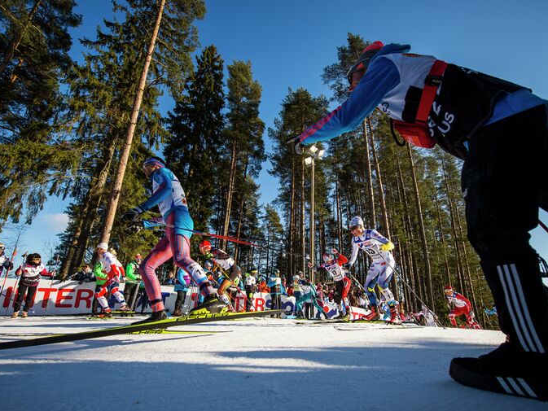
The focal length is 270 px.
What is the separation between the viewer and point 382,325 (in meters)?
6.84

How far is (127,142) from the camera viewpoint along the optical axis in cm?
997

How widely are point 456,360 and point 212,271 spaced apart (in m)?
10.0

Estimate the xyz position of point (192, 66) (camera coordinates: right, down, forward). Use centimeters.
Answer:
(-393, -669, 1313)

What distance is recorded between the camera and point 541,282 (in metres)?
1.10

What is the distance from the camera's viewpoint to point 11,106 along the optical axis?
15618 millimetres

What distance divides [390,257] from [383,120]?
590 inches

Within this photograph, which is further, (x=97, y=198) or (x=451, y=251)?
(x=451, y=251)

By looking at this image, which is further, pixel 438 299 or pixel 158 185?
pixel 438 299

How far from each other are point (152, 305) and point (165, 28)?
530 inches

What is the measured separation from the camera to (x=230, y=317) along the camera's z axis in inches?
135

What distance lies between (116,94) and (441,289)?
3310cm

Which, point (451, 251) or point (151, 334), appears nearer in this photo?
point (151, 334)

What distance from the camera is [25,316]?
7.45 metres

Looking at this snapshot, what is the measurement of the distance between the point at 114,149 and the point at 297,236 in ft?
58.3

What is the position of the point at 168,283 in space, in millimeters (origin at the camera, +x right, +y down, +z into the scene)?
(-5164, 3806, 13257)

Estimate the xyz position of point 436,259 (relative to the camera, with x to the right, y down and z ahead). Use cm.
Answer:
(1484, 494, 2553)

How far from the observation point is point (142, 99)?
1283 centimetres

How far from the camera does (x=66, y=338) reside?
2.24 meters

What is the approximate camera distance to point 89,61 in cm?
1249

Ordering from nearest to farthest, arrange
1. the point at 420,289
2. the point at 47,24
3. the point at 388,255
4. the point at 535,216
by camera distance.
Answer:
the point at 535,216 < the point at 388,255 < the point at 47,24 < the point at 420,289

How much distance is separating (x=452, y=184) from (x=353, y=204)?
9757mm

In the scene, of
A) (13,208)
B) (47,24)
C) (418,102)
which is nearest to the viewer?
(418,102)
